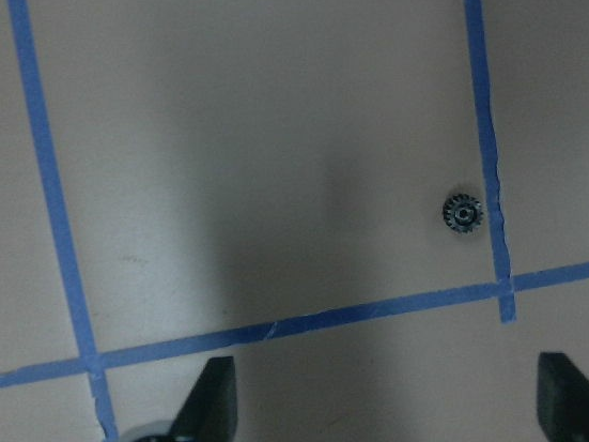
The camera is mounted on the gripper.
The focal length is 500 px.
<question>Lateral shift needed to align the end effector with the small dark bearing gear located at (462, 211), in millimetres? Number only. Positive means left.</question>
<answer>-54</answer>
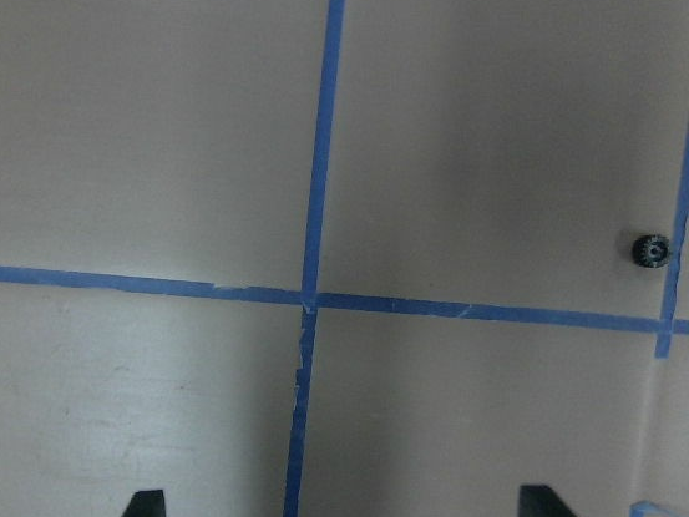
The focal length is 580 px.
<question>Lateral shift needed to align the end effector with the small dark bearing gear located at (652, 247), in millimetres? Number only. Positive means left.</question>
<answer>-220</answer>
